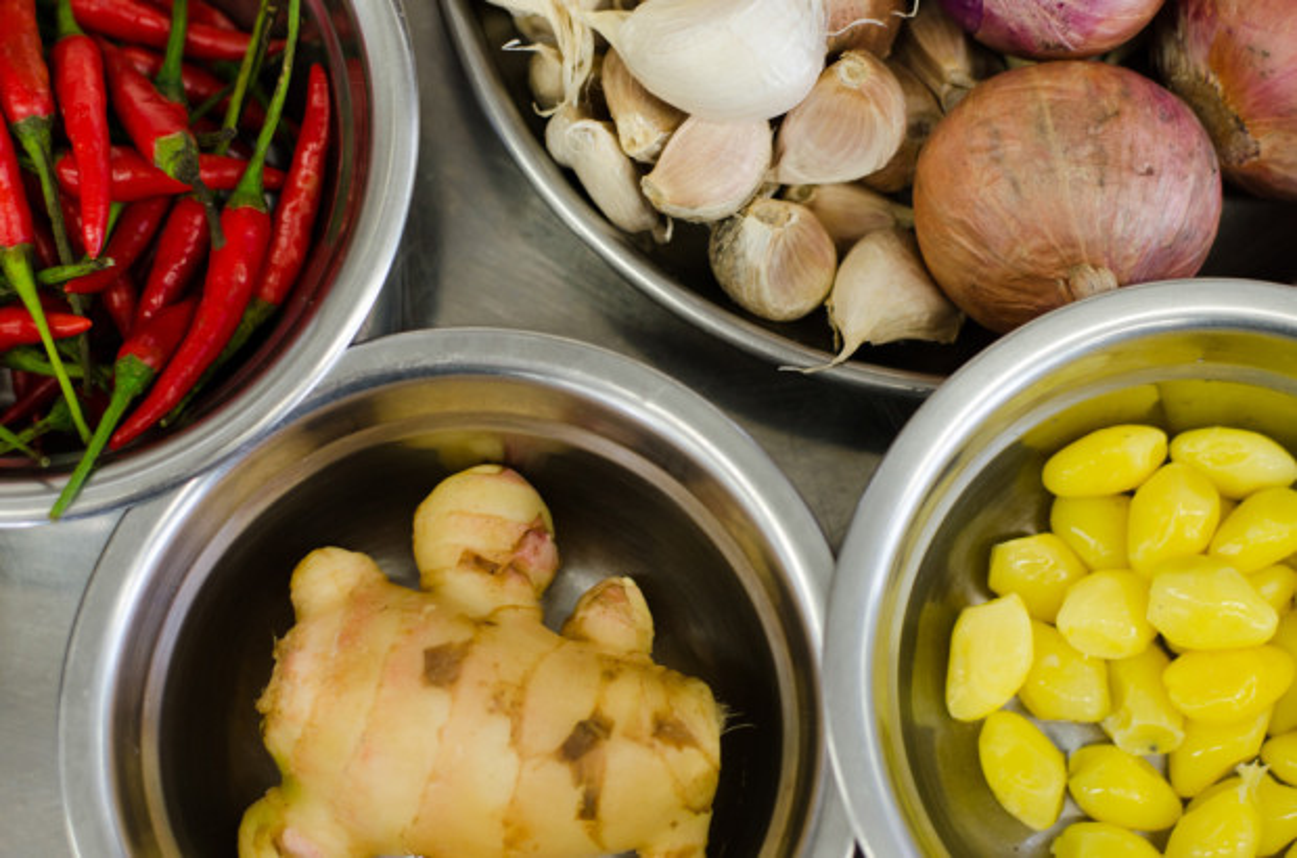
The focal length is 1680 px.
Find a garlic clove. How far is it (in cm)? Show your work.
Position in the image: (888, 296)
Edge pixels: (831, 291), (963, 314)
Size in the image = sqrt((963 - 831)^2 + (314 - 291)^2) = 134 px
Actual size: about 2.9 cm
Depth = focal length * actual size / size in the image = 1680 * 2.9 / 134 = 36.4 cm
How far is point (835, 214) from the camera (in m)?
0.378
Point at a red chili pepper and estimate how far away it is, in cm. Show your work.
Position in the image: (293, 208)
Edge pixels: (237, 348), (323, 68)
Size in the image = sqrt((323 - 237)^2 + (348 - 68)^2) = 293 px
Actual size: about 6.3 cm
Depth = focal length * actual size / size in the image = 1680 * 6.3 / 293 = 36.1 cm
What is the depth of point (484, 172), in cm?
40.9
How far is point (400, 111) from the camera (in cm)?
34.5
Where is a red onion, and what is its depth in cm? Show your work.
Position in the image: (1063, 191)
Edge pixels: (915, 227), (1212, 151)
Size in the image = sqrt((1212 - 915)^2 + (227 - 151)^2) = 307 px
Actual size: about 6.2 cm
Depth = focal length * actual size / size in the image = 1680 * 6.2 / 307 = 33.9 cm
